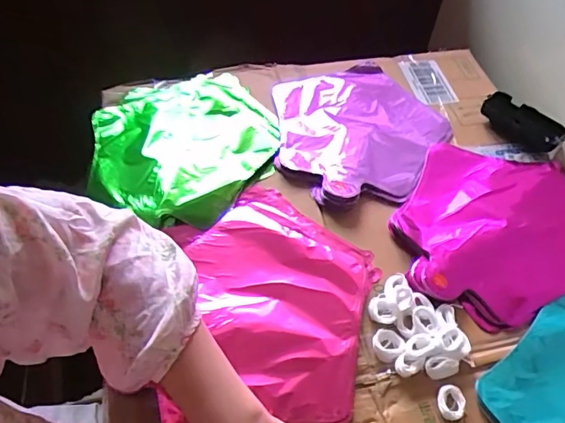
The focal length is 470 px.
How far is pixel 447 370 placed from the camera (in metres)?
0.441

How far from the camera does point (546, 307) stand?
1.627 feet

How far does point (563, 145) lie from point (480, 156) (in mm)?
116

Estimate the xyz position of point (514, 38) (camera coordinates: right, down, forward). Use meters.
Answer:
(0.539, -0.404, 1.094)

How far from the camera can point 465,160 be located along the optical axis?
0.611 m

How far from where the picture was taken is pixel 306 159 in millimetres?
592

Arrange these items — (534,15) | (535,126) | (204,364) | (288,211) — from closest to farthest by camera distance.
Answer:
1. (204,364)
2. (288,211)
3. (535,126)
4. (534,15)

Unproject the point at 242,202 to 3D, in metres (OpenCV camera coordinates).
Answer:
(-0.048, -0.011, 0.566)

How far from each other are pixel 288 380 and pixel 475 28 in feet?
3.313

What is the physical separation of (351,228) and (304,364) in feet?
0.592

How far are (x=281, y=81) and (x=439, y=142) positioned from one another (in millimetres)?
251

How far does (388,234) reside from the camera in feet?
1.796

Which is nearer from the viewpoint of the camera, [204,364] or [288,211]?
[204,364]

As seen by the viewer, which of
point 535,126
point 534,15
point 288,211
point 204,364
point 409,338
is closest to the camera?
point 204,364

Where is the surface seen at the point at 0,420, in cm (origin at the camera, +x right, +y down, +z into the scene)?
(-19.4, 14.5, 32.4)

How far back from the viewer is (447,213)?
55.4 centimetres

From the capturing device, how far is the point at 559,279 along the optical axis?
1.698 feet

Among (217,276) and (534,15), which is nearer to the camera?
(217,276)

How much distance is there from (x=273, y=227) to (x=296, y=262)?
5.4 centimetres

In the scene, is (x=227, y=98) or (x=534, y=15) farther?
(x=534, y=15)

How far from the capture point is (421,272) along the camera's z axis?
19.89 inches

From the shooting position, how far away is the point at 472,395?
439 mm

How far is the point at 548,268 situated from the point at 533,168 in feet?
0.530
